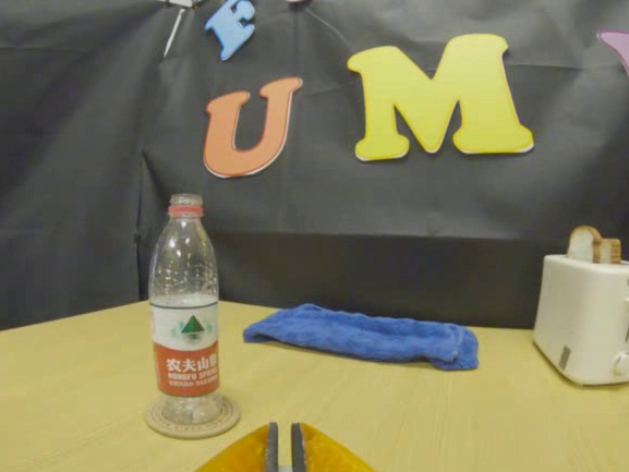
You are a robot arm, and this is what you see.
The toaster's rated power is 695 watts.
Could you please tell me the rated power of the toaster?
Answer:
The toaster's rated power is 695 watts.
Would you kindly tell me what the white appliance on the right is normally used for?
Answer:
It is normally used for toasting slices of bread.
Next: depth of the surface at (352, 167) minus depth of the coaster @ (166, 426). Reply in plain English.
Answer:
The extra depth of the surface at (352, 167) over the coaster @ (166, 426) is 478 mm.
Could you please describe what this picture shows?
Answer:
A clear plastic bottle on a round coaster, a folded blue cloth and a white toaster with bread in it sit on a light wooden-looking table, in front of a black backdrop decorated with colorful letters.
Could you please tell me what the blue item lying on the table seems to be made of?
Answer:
It seems to be made of soft fabric, like a towel.
